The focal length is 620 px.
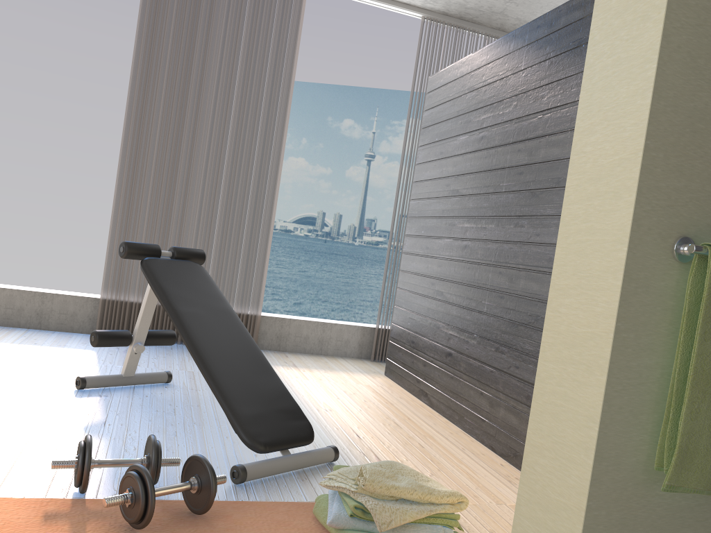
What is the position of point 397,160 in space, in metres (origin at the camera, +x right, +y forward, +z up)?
(2.31, 33.86, 5.82)

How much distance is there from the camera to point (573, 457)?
110cm

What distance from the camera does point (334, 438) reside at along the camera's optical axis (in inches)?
110

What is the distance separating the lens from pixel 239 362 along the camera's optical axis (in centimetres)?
256

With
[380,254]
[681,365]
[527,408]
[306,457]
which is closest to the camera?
[681,365]

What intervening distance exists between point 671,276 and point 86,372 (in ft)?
9.98

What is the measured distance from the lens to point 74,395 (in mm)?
2862

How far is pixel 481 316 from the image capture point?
322 cm

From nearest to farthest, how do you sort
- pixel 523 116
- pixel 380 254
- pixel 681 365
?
1. pixel 681 365
2. pixel 523 116
3. pixel 380 254

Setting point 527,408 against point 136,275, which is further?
point 136,275

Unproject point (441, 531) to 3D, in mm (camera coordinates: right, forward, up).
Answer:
(247, 1759, -758)

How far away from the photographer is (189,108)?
4320 mm

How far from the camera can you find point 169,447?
94.1 inches

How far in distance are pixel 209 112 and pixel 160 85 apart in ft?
1.20

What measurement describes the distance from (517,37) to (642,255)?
2513mm

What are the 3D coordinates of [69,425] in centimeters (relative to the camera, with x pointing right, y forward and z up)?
(-115, 247, -64)

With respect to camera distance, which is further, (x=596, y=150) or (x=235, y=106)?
(x=235, y=106)

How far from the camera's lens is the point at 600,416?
1054 millimetres

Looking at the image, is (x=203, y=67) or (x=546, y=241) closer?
(x=546, y=241)

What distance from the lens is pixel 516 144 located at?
310 cm

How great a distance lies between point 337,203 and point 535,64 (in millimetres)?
31732

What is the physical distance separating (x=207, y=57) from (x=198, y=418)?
8.84ft

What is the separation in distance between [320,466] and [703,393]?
1.67 metres
